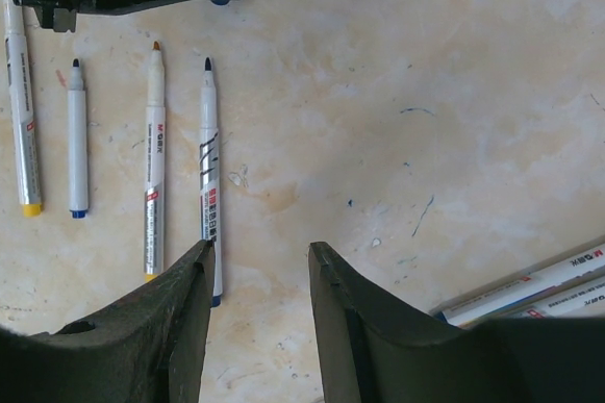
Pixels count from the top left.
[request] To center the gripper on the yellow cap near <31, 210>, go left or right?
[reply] Left
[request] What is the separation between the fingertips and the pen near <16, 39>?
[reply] 18.1 cm
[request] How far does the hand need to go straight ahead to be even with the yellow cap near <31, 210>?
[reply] 6.1 cm
